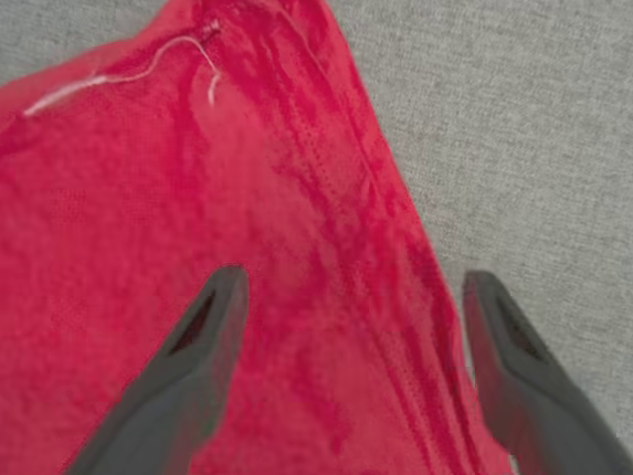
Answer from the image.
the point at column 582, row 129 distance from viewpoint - 160 millimeters.
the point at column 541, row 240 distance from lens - 164 millimeters.
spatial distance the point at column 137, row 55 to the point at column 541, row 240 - 134 millimeters.
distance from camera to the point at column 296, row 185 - 164 millimeters.
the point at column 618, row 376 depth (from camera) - 169 millimeters.
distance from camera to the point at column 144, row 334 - 170 millimeters.
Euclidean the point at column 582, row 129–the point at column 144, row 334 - 148 millimeters.
